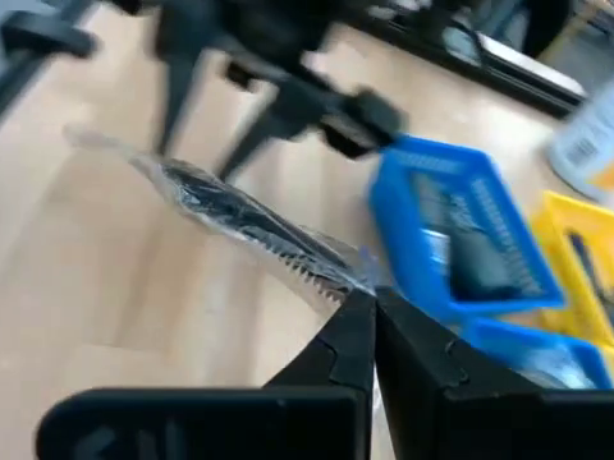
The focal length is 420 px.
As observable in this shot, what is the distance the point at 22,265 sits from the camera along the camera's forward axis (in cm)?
22.7

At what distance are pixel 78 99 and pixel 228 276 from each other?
0.171m

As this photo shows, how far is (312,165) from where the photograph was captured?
13.96 inches

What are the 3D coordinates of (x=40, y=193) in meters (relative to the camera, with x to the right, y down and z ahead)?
(-0.158, -0.022, 0.253)

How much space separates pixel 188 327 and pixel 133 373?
1.43 inches

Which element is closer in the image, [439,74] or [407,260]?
[407,260]

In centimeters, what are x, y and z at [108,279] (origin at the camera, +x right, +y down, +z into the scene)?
(-11.1, 2.8, 23.9)

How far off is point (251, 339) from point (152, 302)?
60mm

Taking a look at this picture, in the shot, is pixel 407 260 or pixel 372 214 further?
pixel 372 214

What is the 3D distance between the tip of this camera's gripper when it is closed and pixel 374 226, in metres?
0.237

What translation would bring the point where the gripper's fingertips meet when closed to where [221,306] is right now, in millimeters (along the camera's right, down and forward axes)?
(-68, 27, 146)

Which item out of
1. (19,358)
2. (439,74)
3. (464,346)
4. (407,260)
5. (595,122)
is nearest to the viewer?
(464,346)

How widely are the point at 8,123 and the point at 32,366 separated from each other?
16.1 cm

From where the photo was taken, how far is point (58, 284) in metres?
0.228

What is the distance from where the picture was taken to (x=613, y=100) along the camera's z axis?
0.453 meters

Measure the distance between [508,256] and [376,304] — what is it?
0.903 ft

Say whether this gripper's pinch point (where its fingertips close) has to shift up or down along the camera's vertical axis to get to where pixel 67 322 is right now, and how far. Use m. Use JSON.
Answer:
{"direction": "down", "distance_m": 0.029}

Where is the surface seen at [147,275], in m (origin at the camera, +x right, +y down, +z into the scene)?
(-0.093, 0.027, 0.248)

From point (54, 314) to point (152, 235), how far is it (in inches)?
2.73

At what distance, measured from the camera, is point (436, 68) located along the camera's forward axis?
0.560m

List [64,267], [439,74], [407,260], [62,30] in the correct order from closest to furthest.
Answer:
[64,267]
[407,260]
[62,30]
[439,74]

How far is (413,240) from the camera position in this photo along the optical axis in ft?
0.925

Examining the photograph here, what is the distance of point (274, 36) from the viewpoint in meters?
0.210

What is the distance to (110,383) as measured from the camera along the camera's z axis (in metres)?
0.209

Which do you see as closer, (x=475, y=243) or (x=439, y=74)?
(x=475, y=243)

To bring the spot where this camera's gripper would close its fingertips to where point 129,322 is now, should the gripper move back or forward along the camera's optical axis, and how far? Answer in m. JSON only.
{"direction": "forward", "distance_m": 0.122}

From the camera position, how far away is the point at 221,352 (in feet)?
0.782
